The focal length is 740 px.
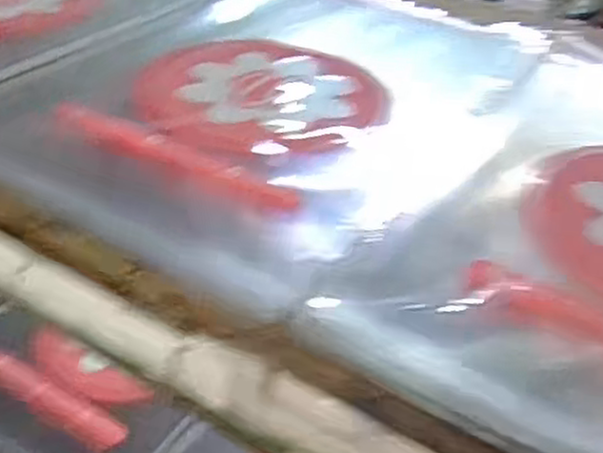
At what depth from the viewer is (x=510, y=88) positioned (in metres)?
0.522

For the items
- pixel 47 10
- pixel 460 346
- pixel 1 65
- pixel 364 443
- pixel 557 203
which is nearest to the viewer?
pixel 364 443

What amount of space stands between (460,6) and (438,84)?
0.145 meters

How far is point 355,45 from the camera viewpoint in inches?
22.47

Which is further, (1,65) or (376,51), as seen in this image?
(376,51)

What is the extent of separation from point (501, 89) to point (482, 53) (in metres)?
0.056

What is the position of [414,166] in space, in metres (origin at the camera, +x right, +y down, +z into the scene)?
(0.063, -0.034, 0.416)

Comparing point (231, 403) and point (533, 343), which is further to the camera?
point (533, 343)

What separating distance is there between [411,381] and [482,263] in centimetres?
8.6

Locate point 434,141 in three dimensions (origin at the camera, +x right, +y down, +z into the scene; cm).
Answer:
(7.8, -5.0, 43.9)

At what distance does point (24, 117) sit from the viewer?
0.418 metres

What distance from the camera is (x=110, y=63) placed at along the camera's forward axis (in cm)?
49.0

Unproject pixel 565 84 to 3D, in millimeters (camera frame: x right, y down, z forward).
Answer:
(180, -98, 518)

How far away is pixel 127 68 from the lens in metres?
0.485

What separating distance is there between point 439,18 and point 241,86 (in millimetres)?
229

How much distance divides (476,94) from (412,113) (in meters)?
0.062

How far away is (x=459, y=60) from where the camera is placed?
0.558 meters

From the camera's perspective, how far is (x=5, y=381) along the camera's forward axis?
689 mm

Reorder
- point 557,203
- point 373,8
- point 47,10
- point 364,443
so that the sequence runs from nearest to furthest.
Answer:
point 364,443 → point 557,203 → point 47,10 → point 373,8

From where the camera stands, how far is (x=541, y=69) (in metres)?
0.537

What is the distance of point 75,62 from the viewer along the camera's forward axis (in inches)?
19.16

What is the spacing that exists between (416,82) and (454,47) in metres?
0.062
